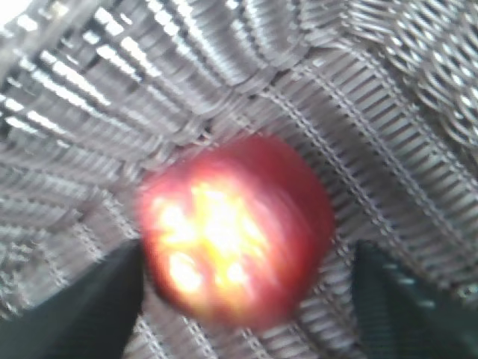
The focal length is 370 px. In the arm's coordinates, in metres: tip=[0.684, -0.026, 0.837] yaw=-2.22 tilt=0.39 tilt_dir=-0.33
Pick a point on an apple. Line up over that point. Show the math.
Apple: pixel (236, 220)
Going straight down, the gripper lands at: (247, 268)
Offset right in the picture ≈ 0.000 m
Offset up in the picture ≈ 0.019 m
Picture right, in the arm's axes = (cos(yaw), sin(yaw)) = (cos(-2.22), sin(-2.22)) = (-0.605, -0.797)
Picture up, in the arm's axes = (-sin(yaw), cos(yaw)) = (0.797, -0.605)
Move = offset right × picture right + offset up × picture up = 0.000 × (-0.605, -0.797) + 0.019 × (0.797, -0.605) = (0.015, -0.011) m
Goal = tip + move = (0.684, -0.026) + (0.015, -0.011) = (0.699, -0.037) m
Distance to move = √(0.015² + (-0.011)²) = 0.019 m
Lined up already (within 0.02 m)? 0.019 < 0.02, so yes
